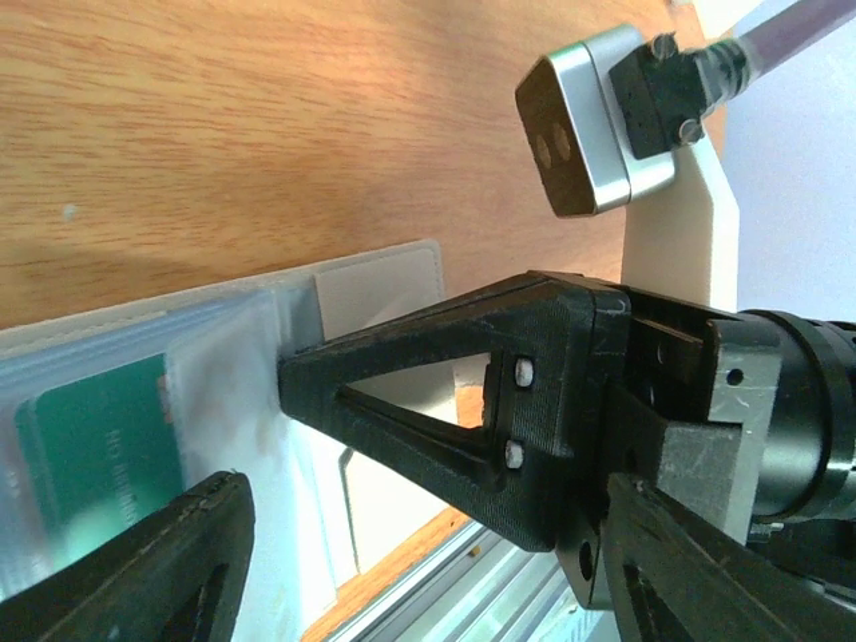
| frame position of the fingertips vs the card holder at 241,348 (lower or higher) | lower |
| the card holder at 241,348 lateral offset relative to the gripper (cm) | left: 5 |
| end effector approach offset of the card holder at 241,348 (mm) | 46 |
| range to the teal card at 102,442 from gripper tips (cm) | 7 |
